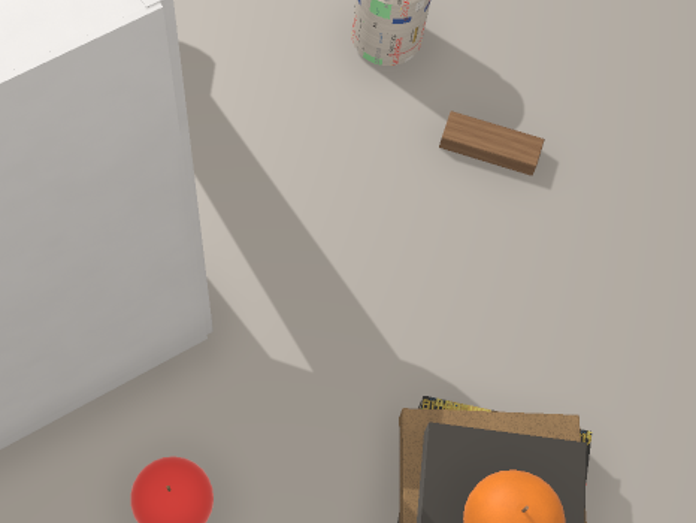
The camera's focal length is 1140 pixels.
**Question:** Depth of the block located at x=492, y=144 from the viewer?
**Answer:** ~1032 millimetres

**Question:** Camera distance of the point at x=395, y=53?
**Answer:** ~1057 millimetres

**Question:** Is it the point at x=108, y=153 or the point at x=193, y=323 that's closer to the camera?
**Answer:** the point at x=108, y=153

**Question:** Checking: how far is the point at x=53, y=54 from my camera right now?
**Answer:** ~524 millimetres

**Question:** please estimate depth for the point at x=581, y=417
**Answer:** ~955 millimetres

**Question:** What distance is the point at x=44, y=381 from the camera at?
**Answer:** ~840 millimetres

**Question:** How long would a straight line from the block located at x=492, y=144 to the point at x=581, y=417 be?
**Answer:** ~253 millimetres

